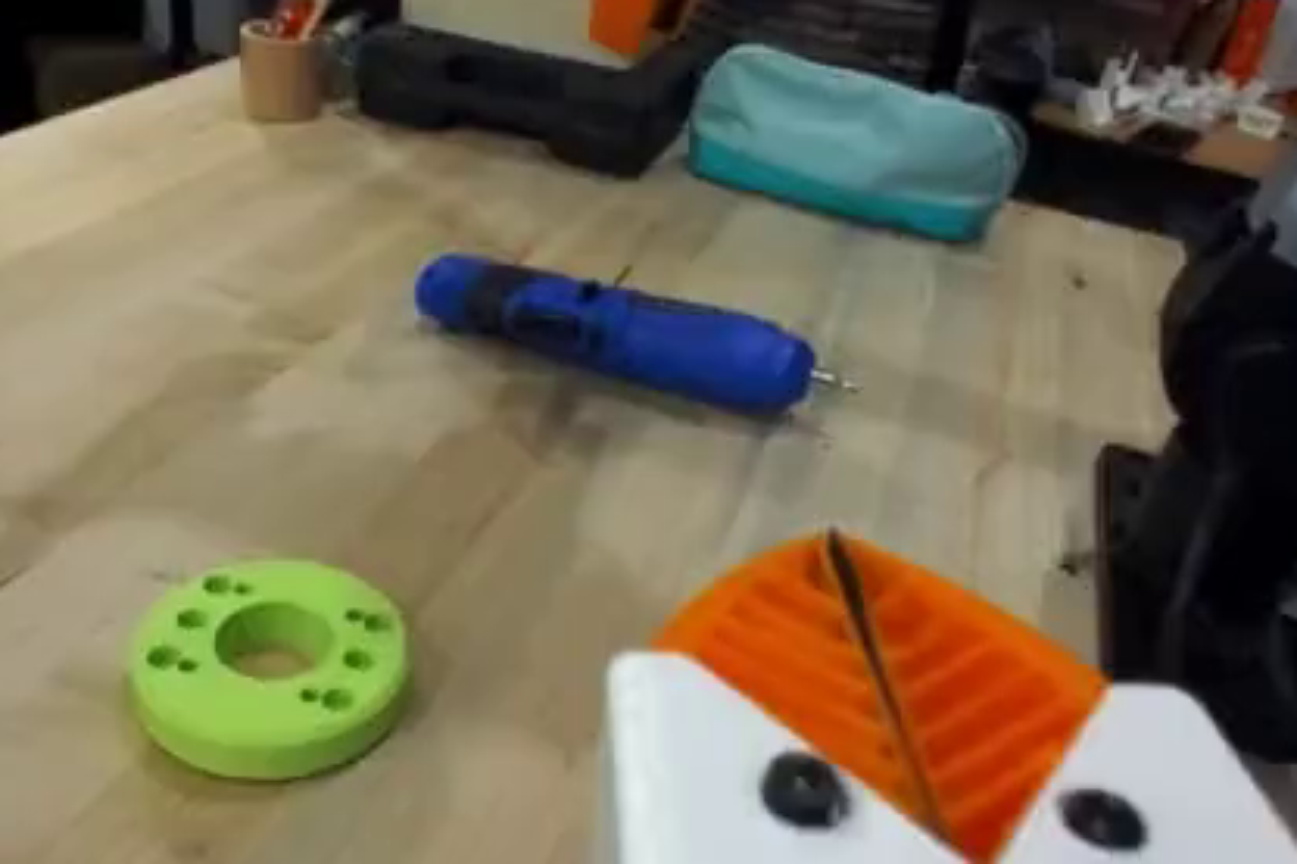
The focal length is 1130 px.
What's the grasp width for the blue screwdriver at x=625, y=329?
4.4 centimeters

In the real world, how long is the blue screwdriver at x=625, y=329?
21.1 centimeters

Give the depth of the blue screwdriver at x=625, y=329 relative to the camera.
55.4 centimeters

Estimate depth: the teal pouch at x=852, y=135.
80.5 centimeters

